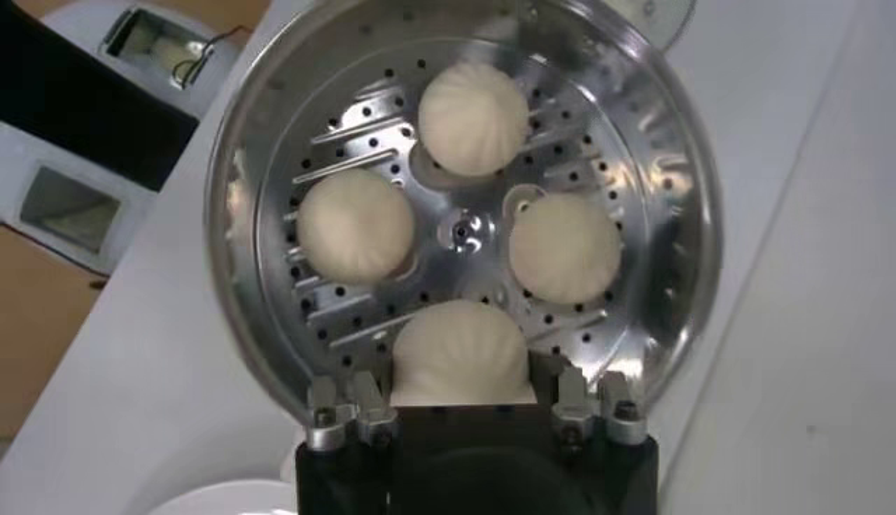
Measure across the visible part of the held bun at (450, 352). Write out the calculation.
Real size ≈ 6.9 cm
Opposite edges: (394, 354), (527, 351)
Size in the image = √((527 − 394)² + (354 − 351)²) = 133 px
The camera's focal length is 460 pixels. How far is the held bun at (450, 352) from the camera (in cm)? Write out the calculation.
Distance from the camera = focal length × real size ÷ size in the image = 460 × 6.9 ÷ 133 = 23.9 cm
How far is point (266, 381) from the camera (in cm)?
24.3
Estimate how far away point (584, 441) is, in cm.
14.8
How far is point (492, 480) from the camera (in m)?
0.128
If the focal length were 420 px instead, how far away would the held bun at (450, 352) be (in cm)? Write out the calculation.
Distance from the camera = focal length × real size ÷ size in the image = 420 × 6.9 ÷ 133 = 21.8 cm
